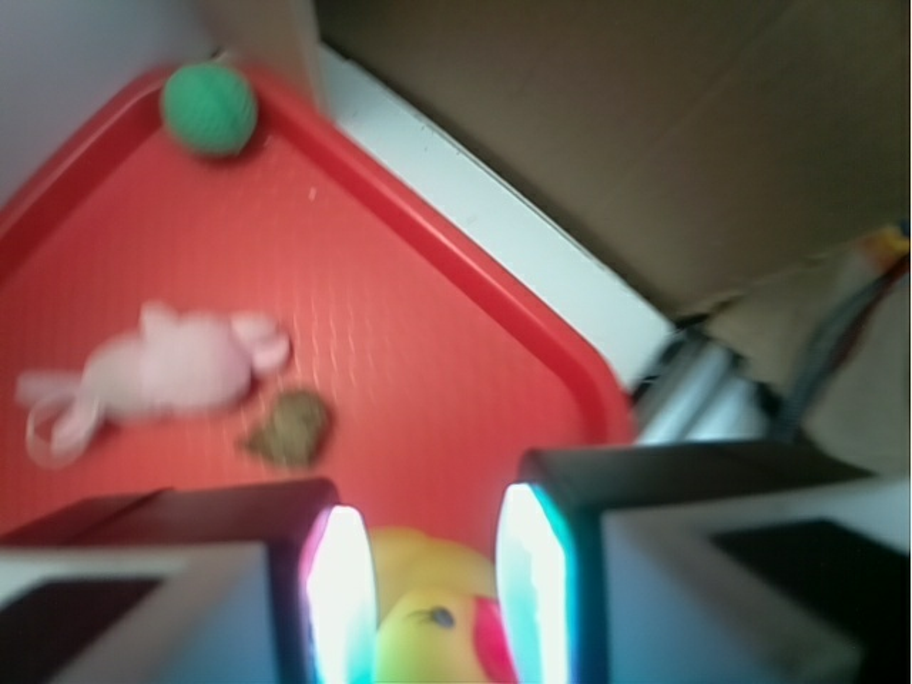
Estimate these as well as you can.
the green knitted ball, width
=> 3.9 centimetres
So how far away from us is the pink plush bunny in this picture?
=> 17.7 centimetres
